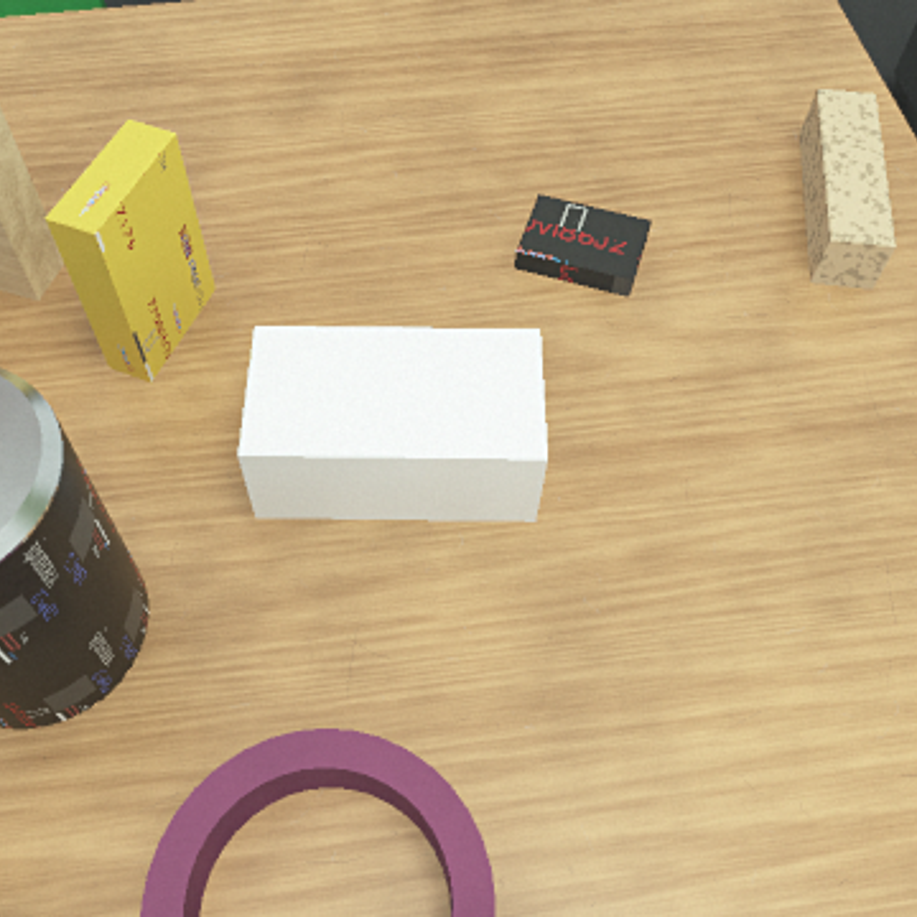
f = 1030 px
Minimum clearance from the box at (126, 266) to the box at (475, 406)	0.047 m
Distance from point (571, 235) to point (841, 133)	0.130 m
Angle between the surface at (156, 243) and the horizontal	90°
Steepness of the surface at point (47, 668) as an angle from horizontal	90°
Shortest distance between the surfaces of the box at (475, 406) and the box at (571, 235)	0.064 m
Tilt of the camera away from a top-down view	32°
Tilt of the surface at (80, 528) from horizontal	90°
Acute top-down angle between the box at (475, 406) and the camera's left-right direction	0°
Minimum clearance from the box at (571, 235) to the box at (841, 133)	0.070 m
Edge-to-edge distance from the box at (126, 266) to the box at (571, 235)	0.129 m
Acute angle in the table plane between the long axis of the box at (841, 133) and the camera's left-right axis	83°
